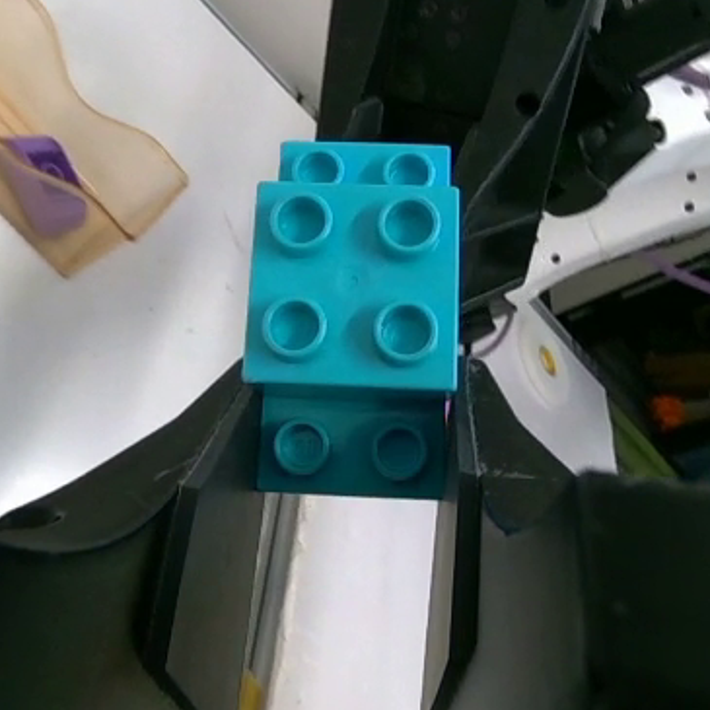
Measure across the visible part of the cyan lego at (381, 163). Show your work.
True size ~ 3.0 cm
Edge pixels: (281, 162), (450, 165)
Size in pixels = sqrt((450 - 281)**2 + (165 - 162)**2) = 169 px
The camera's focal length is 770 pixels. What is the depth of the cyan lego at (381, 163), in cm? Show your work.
Depth = focal length * true size / size in pixels = 770 * 3.0 / 169 = 13.7 cm
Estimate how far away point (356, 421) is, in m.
0.12
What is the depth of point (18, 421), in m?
0.40
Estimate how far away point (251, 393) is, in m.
0.12
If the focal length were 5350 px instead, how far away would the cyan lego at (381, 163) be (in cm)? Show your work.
Depth = focal length * true size / size in pixels = 5350 * 3.0 / 169 = 95.0 cm
